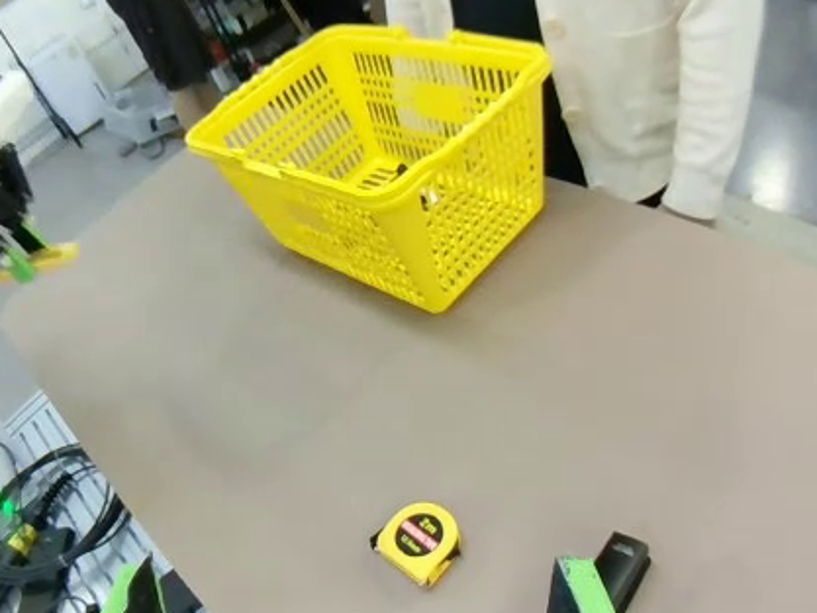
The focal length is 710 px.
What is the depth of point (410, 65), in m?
0.770
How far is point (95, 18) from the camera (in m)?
4.010
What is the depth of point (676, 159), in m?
0.675
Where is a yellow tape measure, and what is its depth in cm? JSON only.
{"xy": [416, 543], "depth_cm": 53.3}
